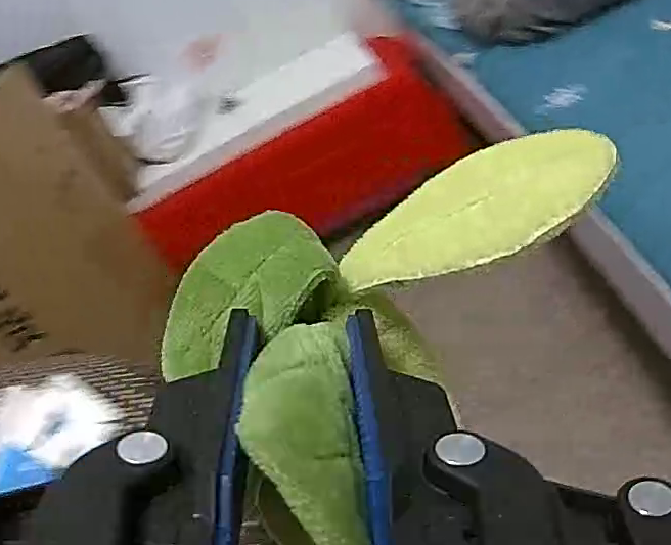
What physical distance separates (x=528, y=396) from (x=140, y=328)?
30.10 inches

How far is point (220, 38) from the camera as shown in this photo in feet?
5.266

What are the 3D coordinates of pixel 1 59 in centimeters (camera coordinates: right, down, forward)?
(-93.1, -56.5, 150.3)

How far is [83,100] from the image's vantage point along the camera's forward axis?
4.493 feet

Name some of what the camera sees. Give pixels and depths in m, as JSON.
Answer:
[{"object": "green leafy sprig", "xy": [309, 421], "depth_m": 0.090}]

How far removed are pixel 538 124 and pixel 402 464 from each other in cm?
90.6

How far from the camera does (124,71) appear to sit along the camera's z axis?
1.603 meters

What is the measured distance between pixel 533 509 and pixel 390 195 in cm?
151.2

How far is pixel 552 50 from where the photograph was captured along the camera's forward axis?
3.322ft

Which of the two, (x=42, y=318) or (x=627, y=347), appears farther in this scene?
(x=42, y=318)

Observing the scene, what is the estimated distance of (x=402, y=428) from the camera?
0.290 feet

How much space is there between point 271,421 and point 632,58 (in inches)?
39.76

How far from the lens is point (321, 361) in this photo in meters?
0.101

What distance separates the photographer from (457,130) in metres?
1.493

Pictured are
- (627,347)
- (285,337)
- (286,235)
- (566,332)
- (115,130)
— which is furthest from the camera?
(115,130)

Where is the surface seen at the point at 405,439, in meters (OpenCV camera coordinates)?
(0.010, 0.024, 0.087)

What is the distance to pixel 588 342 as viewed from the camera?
110.3 cm

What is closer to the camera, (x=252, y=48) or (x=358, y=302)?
(x=358, y=302)
